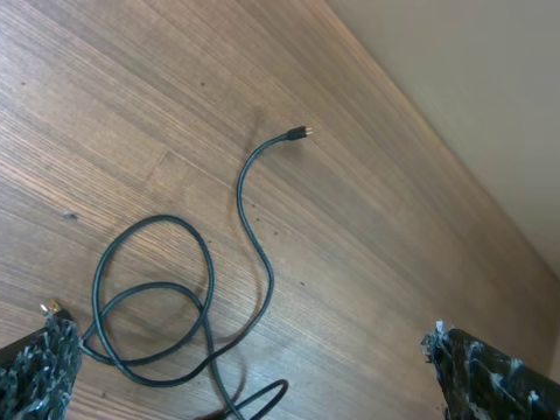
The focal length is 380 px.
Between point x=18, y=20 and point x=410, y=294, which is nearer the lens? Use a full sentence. Comparing point x=410, y=294 with point x=18, y=20, the nearer to the camera is point x=18, y=20.
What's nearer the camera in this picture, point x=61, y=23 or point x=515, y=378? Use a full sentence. When point x=61, y=23 and point x=515, y=378 are compared by distance to the camera, the closer is point x=515, y=378.
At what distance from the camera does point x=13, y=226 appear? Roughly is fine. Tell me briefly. Point x=13, y=226 has a depth from the camera of 30 cm.
